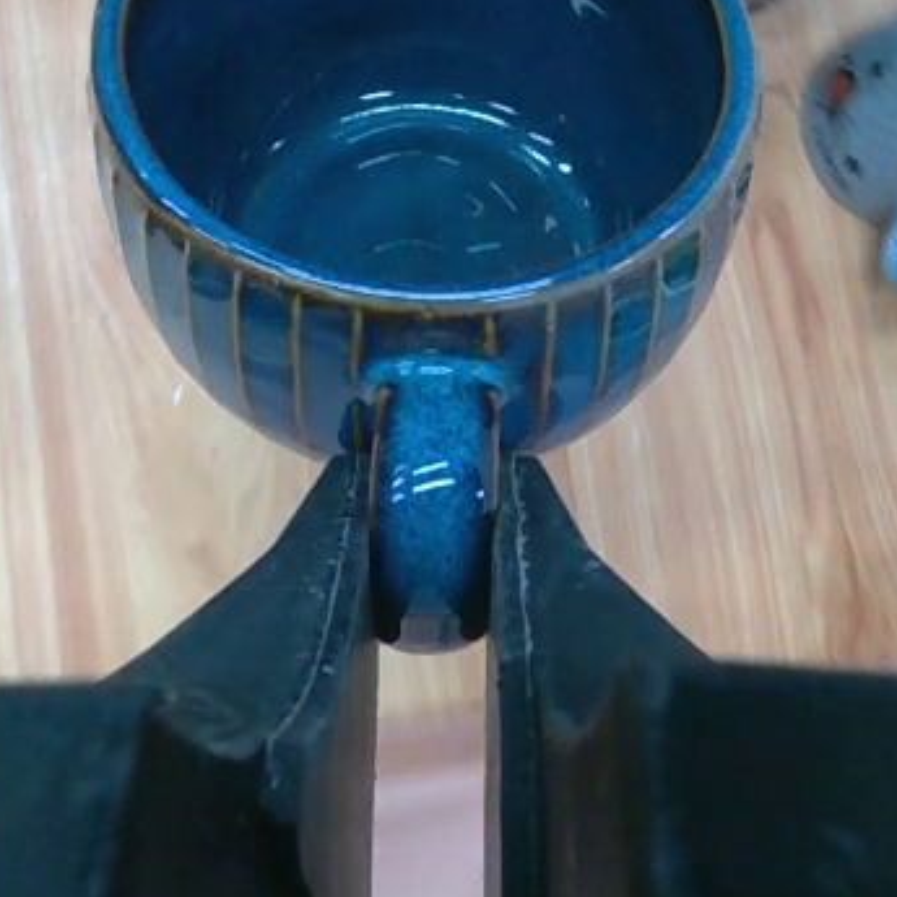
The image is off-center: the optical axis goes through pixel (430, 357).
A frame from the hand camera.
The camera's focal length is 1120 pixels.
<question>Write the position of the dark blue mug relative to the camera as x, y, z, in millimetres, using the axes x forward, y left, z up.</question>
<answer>(173, 1, 47)</answer>
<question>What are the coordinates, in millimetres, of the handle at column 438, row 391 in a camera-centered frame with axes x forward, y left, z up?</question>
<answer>(127, -1, -4)</answer>
